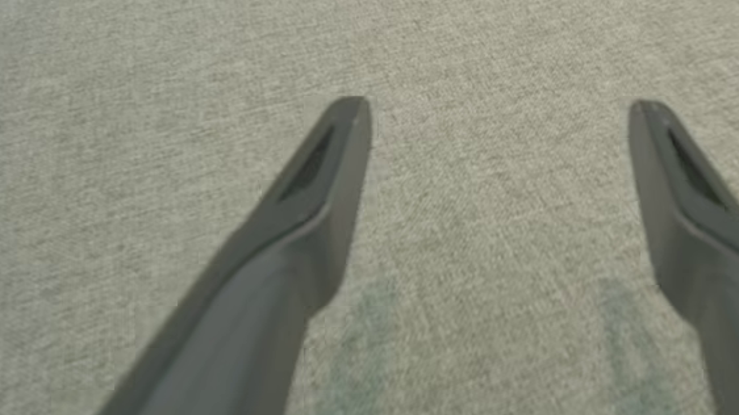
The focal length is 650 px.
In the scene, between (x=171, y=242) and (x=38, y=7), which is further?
(x=38, y=7)

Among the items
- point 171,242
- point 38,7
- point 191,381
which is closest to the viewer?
point 191,381

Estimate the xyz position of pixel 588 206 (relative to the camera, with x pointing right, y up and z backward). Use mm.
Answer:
(49, 0, -141)

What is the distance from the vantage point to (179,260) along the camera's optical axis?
148 mm

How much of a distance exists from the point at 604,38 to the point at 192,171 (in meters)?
0.120

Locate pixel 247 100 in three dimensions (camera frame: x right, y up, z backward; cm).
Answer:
(-3.3, 3.0, -18.0)

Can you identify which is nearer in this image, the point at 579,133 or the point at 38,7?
the point at 579,133

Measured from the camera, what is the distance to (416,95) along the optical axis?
17.2 centimetres

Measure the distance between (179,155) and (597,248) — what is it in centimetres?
10.4

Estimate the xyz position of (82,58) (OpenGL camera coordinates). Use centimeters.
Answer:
(-8.7, 4.6, -20.4)

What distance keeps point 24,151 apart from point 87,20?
0.064m

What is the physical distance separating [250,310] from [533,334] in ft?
0.223

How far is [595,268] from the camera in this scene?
13.2 centimetres

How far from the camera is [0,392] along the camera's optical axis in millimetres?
135

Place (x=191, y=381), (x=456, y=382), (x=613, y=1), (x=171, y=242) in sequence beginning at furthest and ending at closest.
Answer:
(x=613, y=1), (x=171, y=242), (x=456, y=382), (x=191, y=381)

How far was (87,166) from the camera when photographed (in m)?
0.171

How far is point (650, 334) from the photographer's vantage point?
0.122 metres

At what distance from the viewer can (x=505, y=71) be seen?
17.4 centimetres

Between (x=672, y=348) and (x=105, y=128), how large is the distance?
0.148m

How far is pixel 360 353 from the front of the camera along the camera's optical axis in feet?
0.422

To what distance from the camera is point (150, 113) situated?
0.595 ft

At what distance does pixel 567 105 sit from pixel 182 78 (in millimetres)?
110

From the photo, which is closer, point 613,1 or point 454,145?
point 454,145
